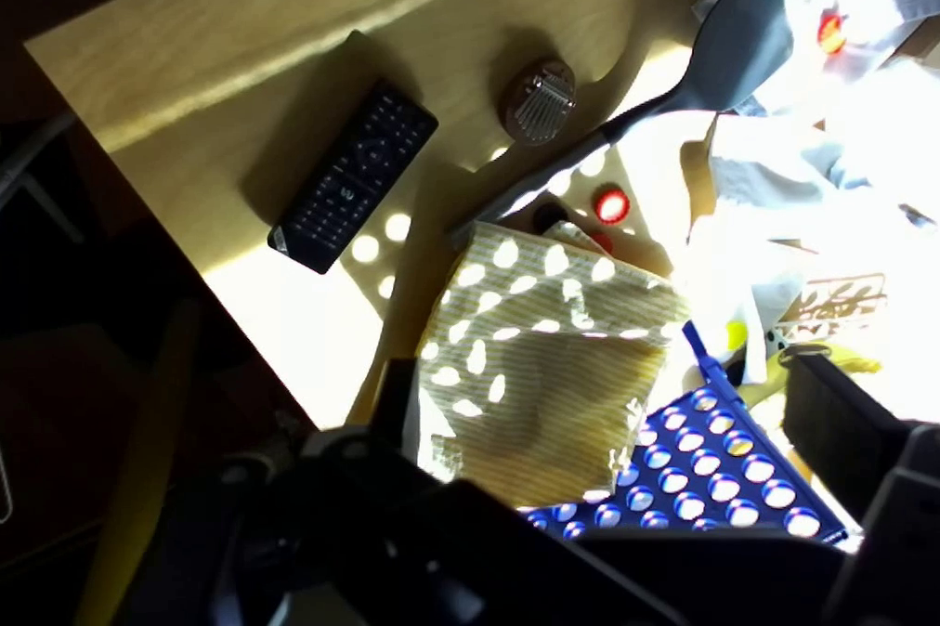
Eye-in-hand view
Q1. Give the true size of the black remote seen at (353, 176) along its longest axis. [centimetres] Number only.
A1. 15.8

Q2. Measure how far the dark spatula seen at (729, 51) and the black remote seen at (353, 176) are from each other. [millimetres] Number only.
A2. 297

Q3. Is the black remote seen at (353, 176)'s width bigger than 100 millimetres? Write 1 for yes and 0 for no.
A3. 0

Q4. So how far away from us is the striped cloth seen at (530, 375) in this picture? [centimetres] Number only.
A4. 65.6

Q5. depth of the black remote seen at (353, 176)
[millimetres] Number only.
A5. 519

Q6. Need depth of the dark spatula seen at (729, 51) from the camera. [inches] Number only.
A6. 20.0

